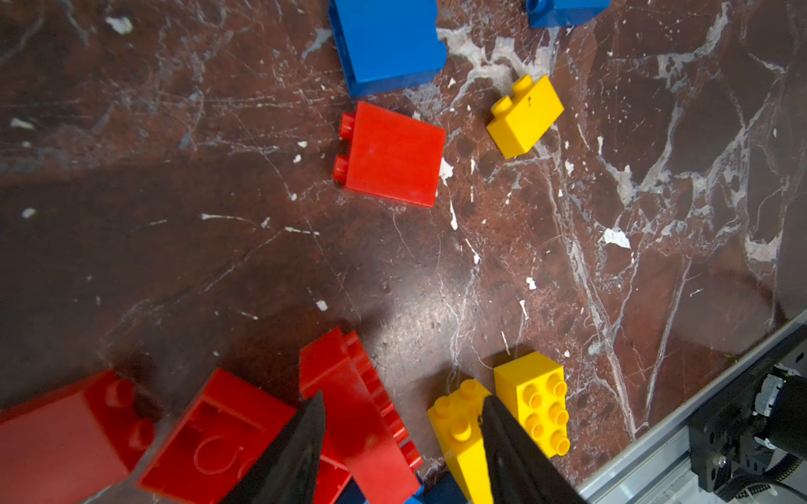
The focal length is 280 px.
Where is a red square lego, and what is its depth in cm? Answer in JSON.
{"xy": [391, 166], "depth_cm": 11.4}
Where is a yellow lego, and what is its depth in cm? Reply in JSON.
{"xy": [525, 116], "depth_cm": 13.4}
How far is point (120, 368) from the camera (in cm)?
10.4
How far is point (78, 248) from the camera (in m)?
0.096
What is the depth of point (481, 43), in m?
0.140
